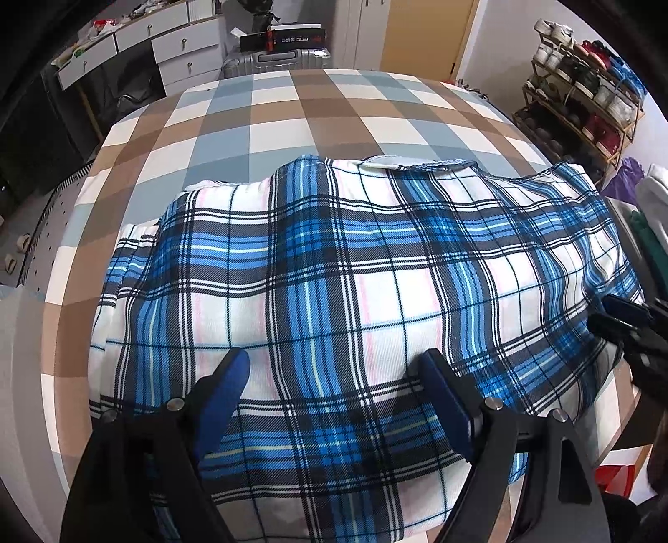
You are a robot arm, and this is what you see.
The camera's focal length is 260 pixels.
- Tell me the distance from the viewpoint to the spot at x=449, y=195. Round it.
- approx. 16cm
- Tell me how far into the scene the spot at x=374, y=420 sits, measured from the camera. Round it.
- approx. 11cm
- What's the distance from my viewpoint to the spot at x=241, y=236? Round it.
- approx. 13cm
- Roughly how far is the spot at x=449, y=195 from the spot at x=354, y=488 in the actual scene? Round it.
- approx. 19cm
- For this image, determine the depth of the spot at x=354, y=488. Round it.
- approx. 9cm
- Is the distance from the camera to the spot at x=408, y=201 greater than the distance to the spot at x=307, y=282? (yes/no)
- yes
